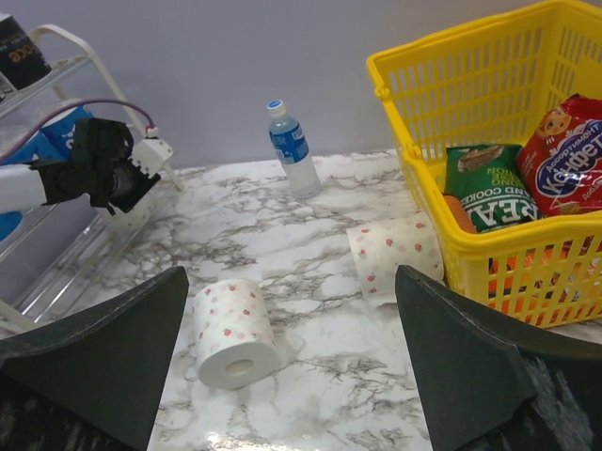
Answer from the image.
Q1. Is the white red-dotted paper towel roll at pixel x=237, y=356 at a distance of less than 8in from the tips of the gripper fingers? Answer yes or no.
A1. No

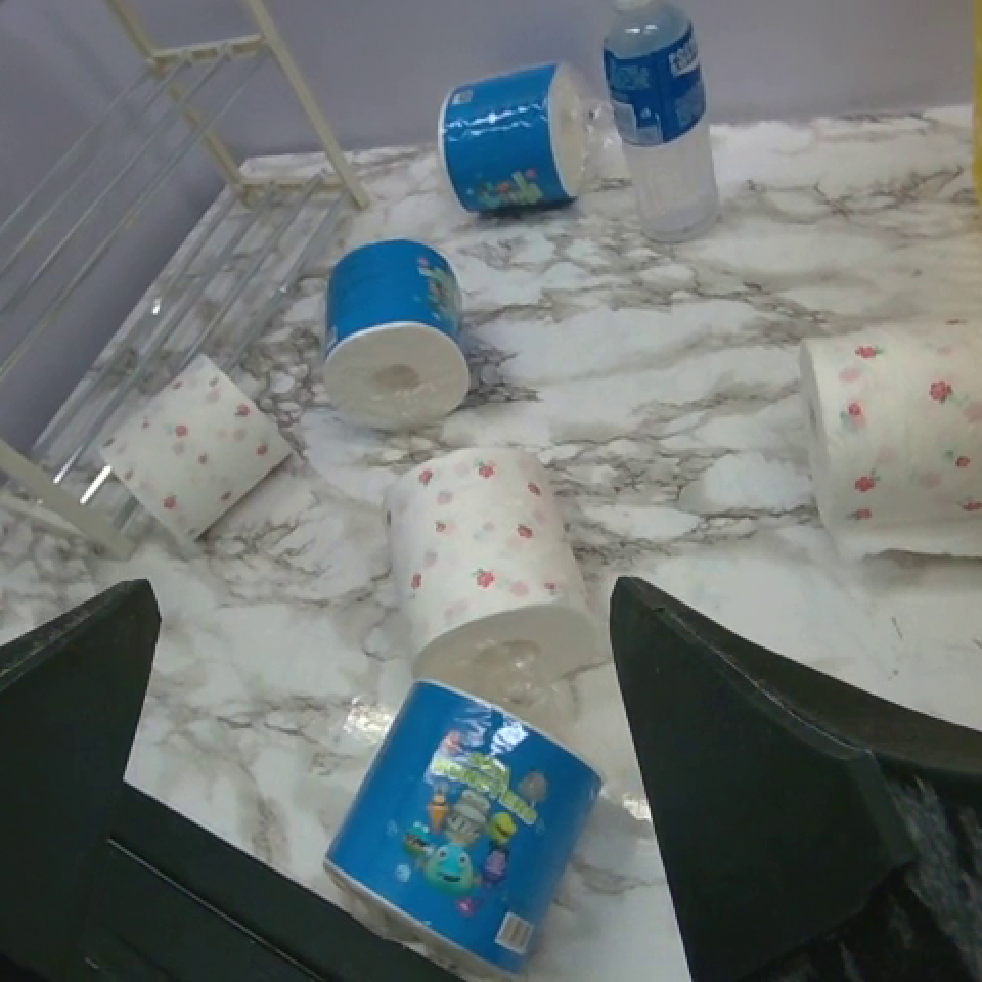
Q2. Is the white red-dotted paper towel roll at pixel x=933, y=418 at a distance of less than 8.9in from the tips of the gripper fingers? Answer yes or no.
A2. No

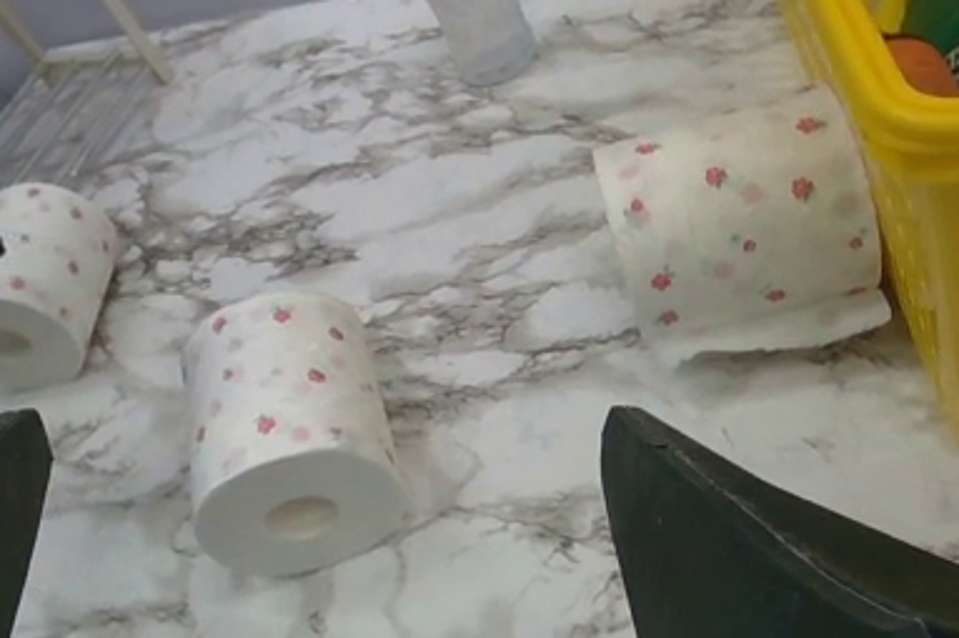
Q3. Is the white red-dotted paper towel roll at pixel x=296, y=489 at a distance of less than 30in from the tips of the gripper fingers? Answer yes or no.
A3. Yes

